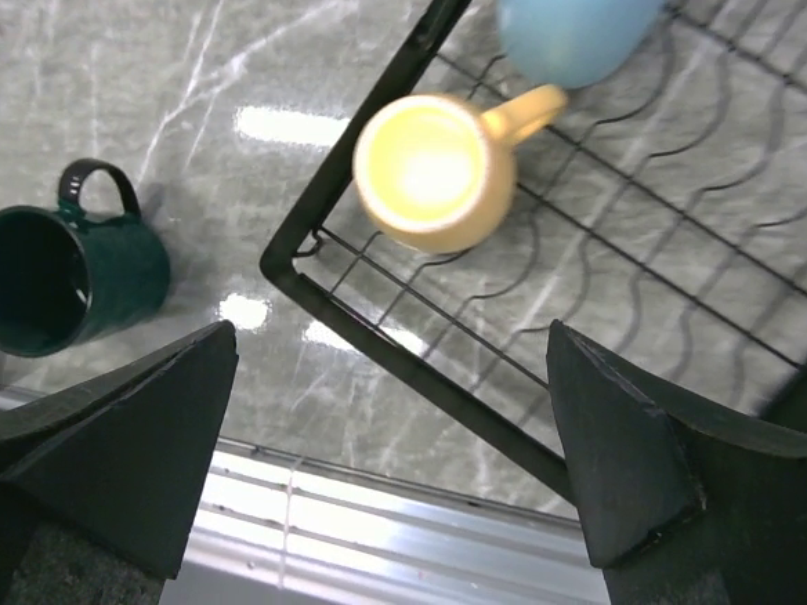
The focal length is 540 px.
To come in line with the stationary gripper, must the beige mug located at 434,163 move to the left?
Yes
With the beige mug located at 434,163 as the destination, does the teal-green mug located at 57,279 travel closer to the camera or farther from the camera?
Closer
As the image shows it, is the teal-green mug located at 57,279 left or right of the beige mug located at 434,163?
Left
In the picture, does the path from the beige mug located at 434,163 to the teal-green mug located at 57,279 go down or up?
Down
